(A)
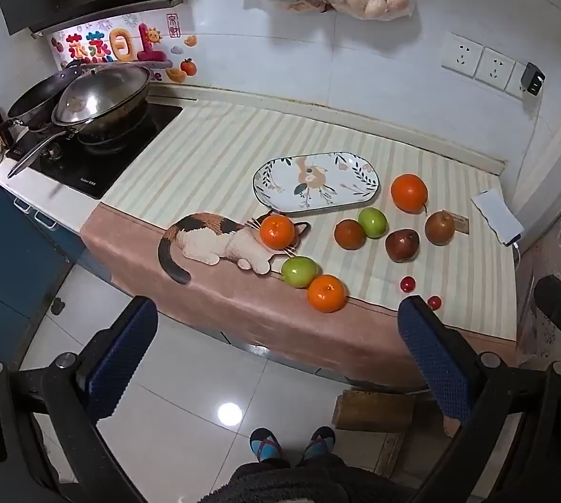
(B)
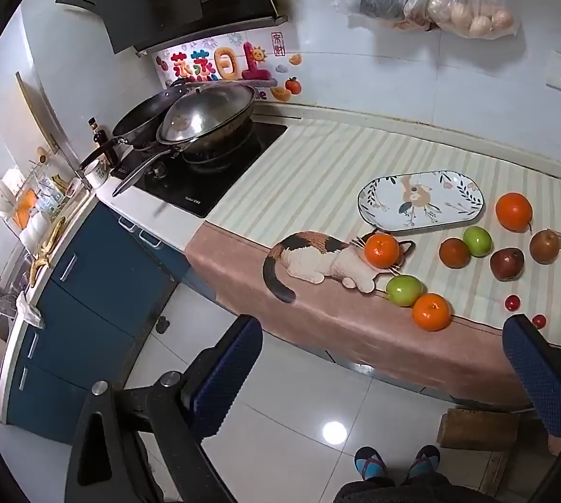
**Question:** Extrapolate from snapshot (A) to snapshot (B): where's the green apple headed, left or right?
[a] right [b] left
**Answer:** [a] right

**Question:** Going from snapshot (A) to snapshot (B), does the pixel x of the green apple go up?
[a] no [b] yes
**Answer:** [b] yes

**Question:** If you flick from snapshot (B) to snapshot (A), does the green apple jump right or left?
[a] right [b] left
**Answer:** [b] left

